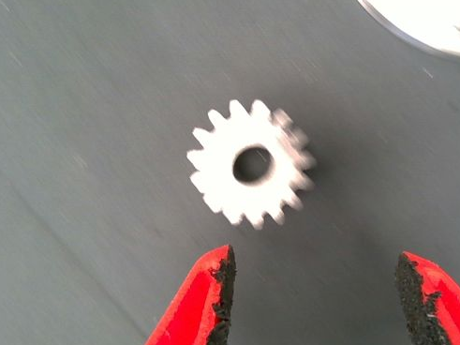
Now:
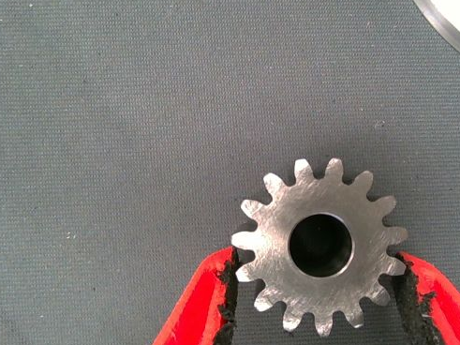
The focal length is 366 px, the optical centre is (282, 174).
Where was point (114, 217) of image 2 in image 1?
[112, 146]
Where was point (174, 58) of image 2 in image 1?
[152, 24]
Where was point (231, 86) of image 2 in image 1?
[197, 46]
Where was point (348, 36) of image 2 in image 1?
[288, 6]
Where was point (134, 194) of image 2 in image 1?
[125, 129]
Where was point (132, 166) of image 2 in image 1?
[123, 107]
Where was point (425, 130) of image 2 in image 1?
[345, 82]
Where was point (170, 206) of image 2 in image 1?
[152, 138]
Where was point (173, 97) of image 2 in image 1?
[152, 55]
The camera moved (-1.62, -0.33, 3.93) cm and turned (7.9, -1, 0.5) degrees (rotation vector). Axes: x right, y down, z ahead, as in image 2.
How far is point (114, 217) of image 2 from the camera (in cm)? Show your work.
In image 1: (112, 146)
Lens distortion: small
Without the rotation = (112, 146) rotated by (-7.9, 1, -0.5) degrees = (120, 198)
Parallax in y = 198 − 217 = -19 px
Pixels from centre = 198 − 174 = 24 px
Depth = (focal length × move down − pixels from centre × move ahead) ÷ parallax = (366 × (-0.33) − 24 × 3.93) ÷ (-19) = (-120.78 − 94.32) ÷ (-19) = -215.1 ÷ (-19) = 11.3 cm
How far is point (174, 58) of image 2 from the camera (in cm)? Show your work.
In image 1: (152, 24)
Lens distortion: small
Without the rotation = (152, 24) rotated by (-7.9, 1, -0.5) degrees = (164, 82)
Parallax in y = 82 − 58 = 24 px
Pixels from centre = 82 − 174 = -92 px
Depth = (focal length × move down − pixels from centre × move ahead) ÷ parallax = (366 × (-0.33) − (-92) × 3.93) ÷ 24 = (-120.78 − (-361.56)) ÷ 24 = 240.78 ÷ 24 = 10.0 cm
